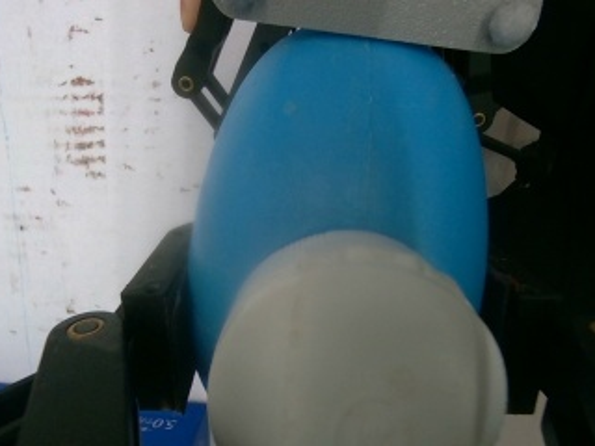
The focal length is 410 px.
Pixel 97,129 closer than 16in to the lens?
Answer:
yes
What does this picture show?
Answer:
A blue bottle with a pale, round cap sits between the black jaws of a gripper, with a marked white surface behind it.
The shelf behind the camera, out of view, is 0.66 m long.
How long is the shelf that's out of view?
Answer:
0.66 m
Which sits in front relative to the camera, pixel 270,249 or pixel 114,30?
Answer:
pixel 270,249
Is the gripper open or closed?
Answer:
It is open, with its jaws apart on either side of a blue bottle.
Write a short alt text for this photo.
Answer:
Close-up of a blue bottle with a whitish cap between black gripper jaws.
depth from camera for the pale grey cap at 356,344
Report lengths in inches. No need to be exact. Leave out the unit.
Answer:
2
